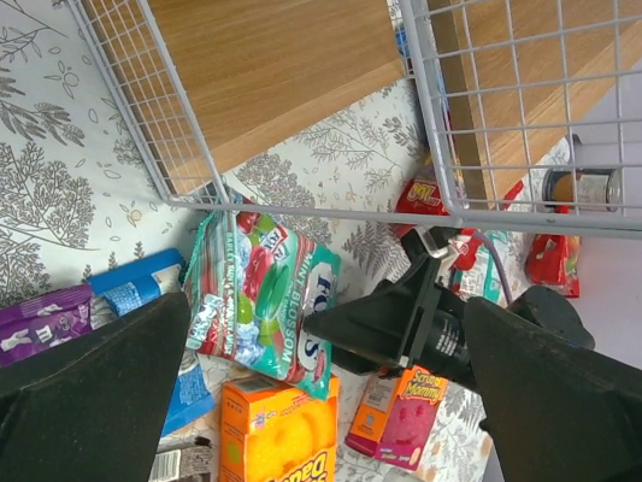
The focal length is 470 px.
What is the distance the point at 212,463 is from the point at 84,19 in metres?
0.346

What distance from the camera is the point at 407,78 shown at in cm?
52.8

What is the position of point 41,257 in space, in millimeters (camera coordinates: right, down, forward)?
(-174, 10, 294)

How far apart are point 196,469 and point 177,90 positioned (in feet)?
0.948

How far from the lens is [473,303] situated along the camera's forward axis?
0.139 metres

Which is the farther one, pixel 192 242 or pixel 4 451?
pixel 192 242

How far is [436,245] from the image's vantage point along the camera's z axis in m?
0.453

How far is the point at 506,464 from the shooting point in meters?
0.111

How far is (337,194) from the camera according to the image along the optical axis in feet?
1.548

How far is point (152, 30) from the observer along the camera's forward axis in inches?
9.89

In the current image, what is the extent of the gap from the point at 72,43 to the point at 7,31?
0.112 feet

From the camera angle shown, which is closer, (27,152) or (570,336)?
(27,152)

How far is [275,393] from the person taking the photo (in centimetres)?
39.1

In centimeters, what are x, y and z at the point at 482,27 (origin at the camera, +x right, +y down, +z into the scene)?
(5.2, -6.9, 15.0)

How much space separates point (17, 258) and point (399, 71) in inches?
15.26

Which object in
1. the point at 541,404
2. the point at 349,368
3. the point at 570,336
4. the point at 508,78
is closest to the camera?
the point at 541,404

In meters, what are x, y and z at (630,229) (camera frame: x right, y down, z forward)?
(0.090, -0.003, 0.134)

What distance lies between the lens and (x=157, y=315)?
0.125 m

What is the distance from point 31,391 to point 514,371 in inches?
3.78

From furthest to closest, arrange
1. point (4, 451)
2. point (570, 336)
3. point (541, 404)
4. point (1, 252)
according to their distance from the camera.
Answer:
point (570, 336) → point (1, 252) → point (541, 404) → point (4, 451)

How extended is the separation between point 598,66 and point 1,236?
1.107 feet

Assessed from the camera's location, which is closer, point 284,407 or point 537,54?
point 537,54

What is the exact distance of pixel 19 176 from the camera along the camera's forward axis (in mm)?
281
